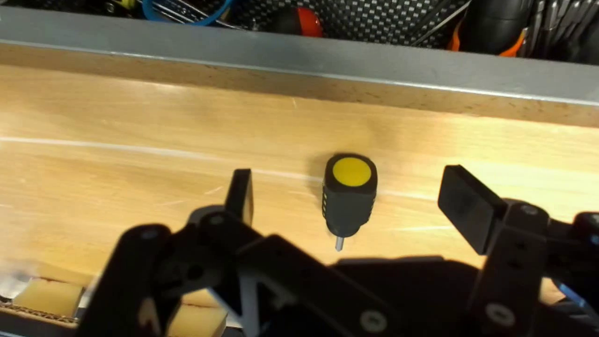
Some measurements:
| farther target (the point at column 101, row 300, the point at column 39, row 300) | the point at column 39, row 300 |
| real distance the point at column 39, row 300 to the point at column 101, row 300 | 0.467m |
